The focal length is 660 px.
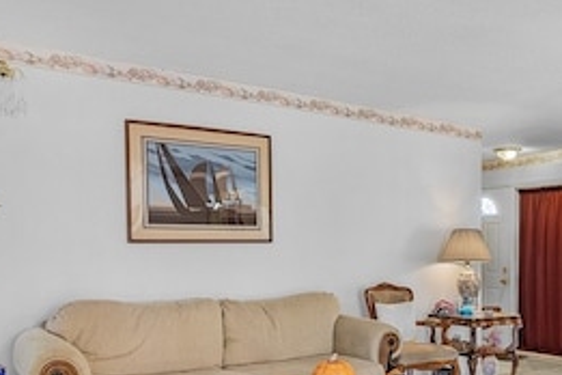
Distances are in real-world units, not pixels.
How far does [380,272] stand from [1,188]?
9.53ft

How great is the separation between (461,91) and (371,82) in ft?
2.37

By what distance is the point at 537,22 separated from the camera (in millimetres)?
3516

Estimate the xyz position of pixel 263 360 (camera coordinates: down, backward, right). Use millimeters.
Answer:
(1199, -4487, -106)

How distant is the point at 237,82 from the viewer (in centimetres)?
501

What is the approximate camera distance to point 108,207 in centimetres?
452

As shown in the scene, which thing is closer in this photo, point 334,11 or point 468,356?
point 334,11

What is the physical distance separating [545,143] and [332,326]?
3491 millimetres

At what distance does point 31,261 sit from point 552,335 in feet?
18.4

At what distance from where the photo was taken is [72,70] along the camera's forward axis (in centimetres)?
450

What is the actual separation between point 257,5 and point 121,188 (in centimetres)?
168

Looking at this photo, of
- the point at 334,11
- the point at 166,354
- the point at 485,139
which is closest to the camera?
the point at 334,11

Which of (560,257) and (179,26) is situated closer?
(179,26)

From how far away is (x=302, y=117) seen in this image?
530 centimetres

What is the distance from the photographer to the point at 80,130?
449 centimetres

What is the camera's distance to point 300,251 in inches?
204

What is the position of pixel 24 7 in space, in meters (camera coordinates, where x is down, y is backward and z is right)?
(-0.89, -3.73, -1.26)

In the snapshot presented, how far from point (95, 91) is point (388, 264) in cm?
266

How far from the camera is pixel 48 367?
11.0ft

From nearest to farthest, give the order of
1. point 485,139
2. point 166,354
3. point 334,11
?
point 334,11 → point 166,354 → point 485,139

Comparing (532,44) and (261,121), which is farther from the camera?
(261,121)

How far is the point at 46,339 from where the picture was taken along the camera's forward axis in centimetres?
371

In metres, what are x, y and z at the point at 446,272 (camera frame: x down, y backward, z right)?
(0.80, -5.98, 1.57)
